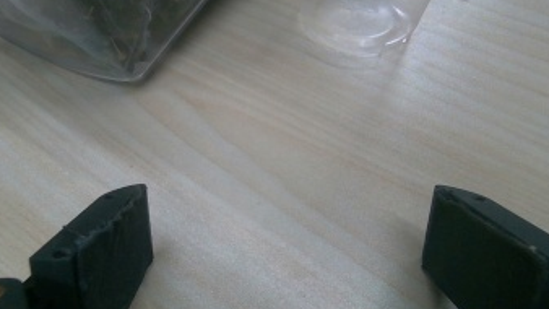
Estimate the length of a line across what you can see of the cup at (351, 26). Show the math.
Actual span: about 4.9 cm
Endpoints: (301, 26), (416, 26)
Span in the image = 416 - 301 = 115 px
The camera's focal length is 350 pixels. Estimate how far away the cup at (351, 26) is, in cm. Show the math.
Distance = focal length * actual span / span in the image = 350 * 4.9 / 115 = 14.9 cm
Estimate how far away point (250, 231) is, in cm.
10.6
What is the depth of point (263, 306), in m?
0.096
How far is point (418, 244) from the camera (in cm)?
10.4
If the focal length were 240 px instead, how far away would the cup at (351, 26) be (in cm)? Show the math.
Distance = focal length * actual span / span in the image = 240 * 4.9 / 115 = 10.2 cm
